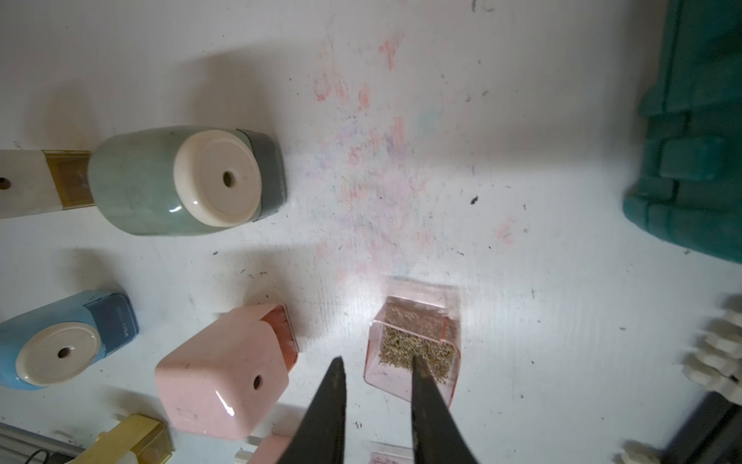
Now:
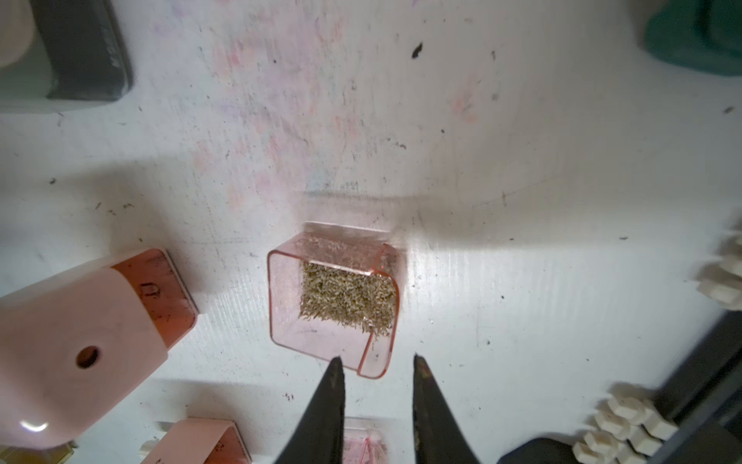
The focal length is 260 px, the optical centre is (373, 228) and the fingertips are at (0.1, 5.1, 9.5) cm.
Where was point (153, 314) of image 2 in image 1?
[284, 354]
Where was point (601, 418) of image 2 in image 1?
out of view
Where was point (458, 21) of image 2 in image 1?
[502, 186]
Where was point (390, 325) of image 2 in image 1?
[446, 376]
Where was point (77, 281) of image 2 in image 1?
[254, 331]
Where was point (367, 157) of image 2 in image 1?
[436, 258]
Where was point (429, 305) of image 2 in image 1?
[476, 363]
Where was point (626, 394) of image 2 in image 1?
[637, 451]
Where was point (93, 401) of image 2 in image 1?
[258, 413]
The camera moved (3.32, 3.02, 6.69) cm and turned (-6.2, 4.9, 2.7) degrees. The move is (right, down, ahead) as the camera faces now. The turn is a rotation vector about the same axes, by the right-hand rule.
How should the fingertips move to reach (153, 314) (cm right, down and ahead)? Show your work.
In image 1: (284, 354)
Lens distortion: small
With the camera's turn undone = (284, 354) rotated by (6.2, -4.9, -2.7) degrees = (269, 329)
Shift in x = 269 - 153 = 116 px
Pixels from centre = 269 - 373 = -104 px
Depth = (focal length · move right - pixels from centre · move ahead) / shift = (260 · 3.32 - (-104) · 6.69) / 116 = (863.2 - (-695.76)) / 116 = 1558.96 / 116 = 13.4 cm
Right of the camera ≈ -11.4 cm
Down from the camera ≈ 4.1 cm
Offset = (right, down, depth) - fingertips = (-11.4, 4.1, 13.4) - (0.1, 5.1, 9.5) = (-11.5, -1.0, 3.9) cm
If I closed now, would that point be between the fingertips? no
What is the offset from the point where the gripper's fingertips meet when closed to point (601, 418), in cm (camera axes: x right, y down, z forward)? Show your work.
In image 1: out of view, so can't triangulate
Depth by eye ≈ 14.1 cm
Right of the camera ≈ 12.4 cm
Down from the camera ≈ 9.6 cm
Offset = (right, down, depth) - fingertips = (12.4, 9.6, 14.1) - (0.1, 5.1, 9.5) = (12.3, 4.5, 4.6) cm
If I closed now, would that point be between the fingertips? no
